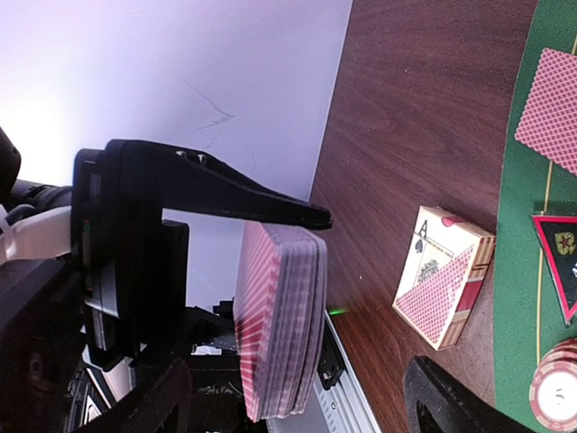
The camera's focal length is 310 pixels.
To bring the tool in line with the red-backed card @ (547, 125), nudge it right.
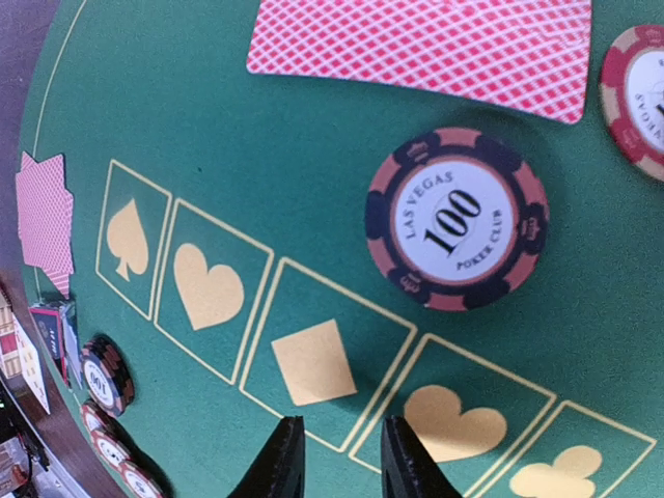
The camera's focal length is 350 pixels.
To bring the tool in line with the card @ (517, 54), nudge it right.
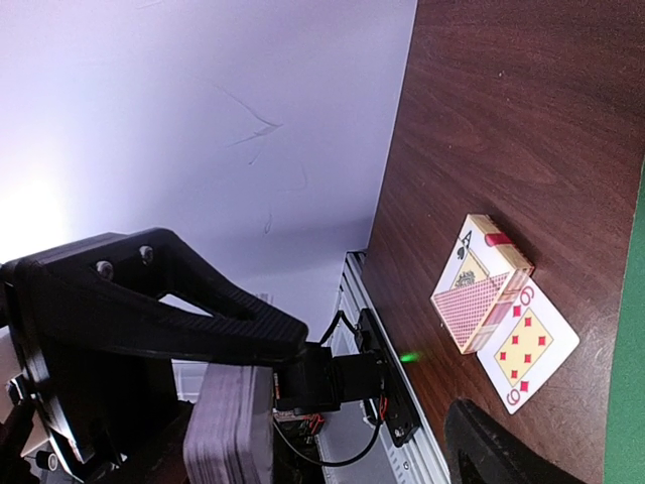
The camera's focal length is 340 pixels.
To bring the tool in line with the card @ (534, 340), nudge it right.
